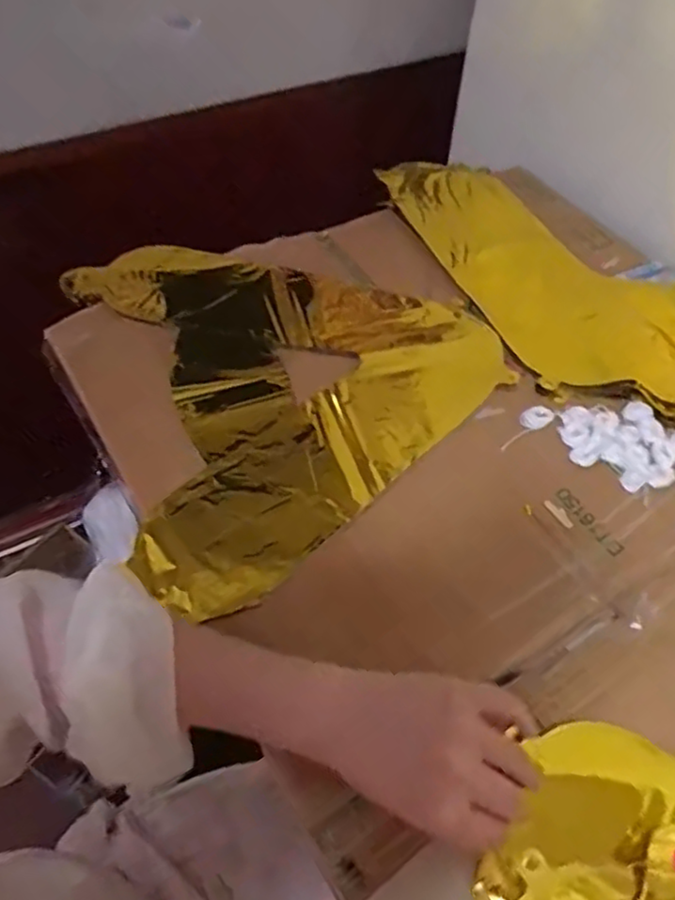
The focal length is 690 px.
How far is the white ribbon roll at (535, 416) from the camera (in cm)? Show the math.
Opposite edges: (519, 418), (555, 418)
Physical size ≈ 2.9 cm
Size in the image = 555 - 519 = 36 px
Distance from the camera = focal length * physical size / size in the image = 690 * 2.9 / 36 = 55.6 cm
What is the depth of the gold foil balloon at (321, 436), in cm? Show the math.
Opposite edges: (62, 277), (517, 378)
Physical size ≈ 40.7 cm
Size in the image = sqrt((517 - 62)^2 + (378 - 277)^2) = 466 px
Distance from the camera = focal length * physical size / size in the image = 690 * 40.7 / 466 = 60.3 cm
